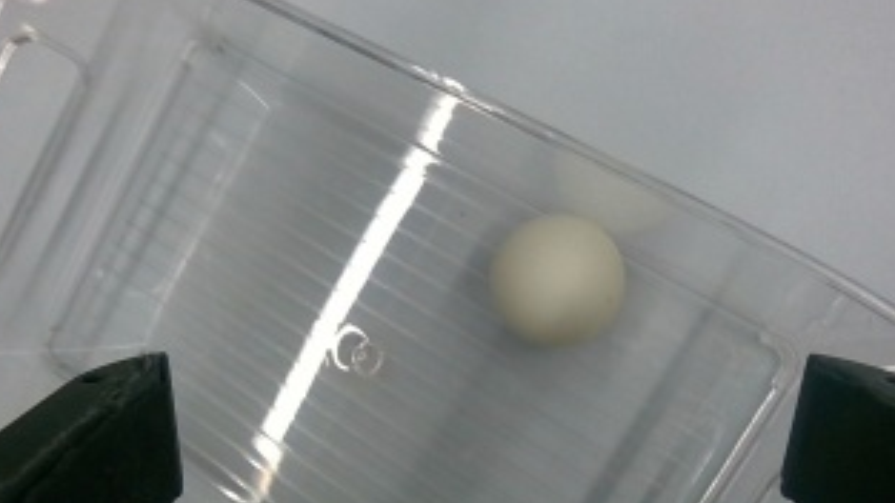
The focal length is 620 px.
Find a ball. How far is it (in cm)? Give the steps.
Pixel: (559, 278)
Endpoints: (490, 278), (624, 278)
Size in pixels = 624 - 490 = 134 px
Physical size ≈ 4.3 cm
Distance from the camera = focal length × physical size / size in pixels = 620 × 4.3 / 134 = 19.9 cm
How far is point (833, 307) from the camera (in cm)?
20.0
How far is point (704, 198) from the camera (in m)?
0.210
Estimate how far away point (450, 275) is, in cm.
22.9
